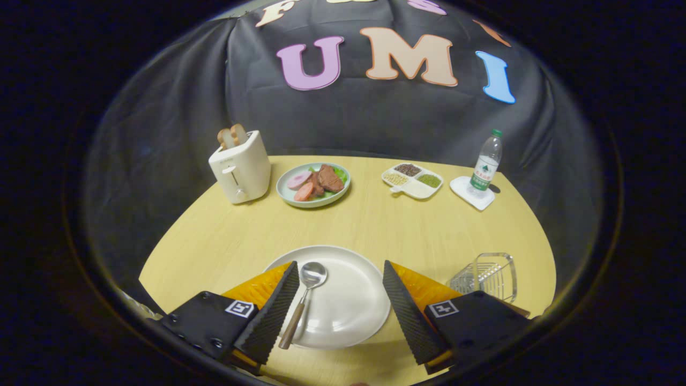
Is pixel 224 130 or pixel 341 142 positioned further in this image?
pixel 341 142

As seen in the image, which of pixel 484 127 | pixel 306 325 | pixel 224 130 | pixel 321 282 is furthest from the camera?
pixel 484 127

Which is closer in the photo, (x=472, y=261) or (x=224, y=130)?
(x=472, y=261)

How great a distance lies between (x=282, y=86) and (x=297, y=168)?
449 mm

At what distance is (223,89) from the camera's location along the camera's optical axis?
54.3 centimetres

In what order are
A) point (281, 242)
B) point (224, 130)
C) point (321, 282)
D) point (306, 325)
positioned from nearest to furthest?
point (306, 325), point (321, 282), point (281, 242), point (224, 130)

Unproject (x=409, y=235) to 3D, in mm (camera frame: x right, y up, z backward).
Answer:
(135, -87, -350)

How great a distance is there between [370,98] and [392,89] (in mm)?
97

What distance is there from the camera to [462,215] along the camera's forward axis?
14.79 inches

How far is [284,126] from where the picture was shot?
70.4 centimetres

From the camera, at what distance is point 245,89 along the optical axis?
1.855 ft

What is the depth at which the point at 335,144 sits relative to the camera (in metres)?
0.730

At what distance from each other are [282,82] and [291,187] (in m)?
0.543

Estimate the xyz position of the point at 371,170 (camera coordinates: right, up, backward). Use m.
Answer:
(0.085, 0.111, -0.571)

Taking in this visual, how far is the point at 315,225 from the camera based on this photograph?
15.41 inches

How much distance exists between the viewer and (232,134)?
15.91 inches

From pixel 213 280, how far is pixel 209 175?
2.557 ft

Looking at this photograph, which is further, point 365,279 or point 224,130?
point 224,130

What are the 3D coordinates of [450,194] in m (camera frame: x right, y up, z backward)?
(0.301, 0.019, -0.444)

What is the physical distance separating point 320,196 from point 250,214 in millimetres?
203

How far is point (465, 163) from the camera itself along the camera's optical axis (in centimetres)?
61.9

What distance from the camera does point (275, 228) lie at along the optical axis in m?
0.387

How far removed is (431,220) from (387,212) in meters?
0.110
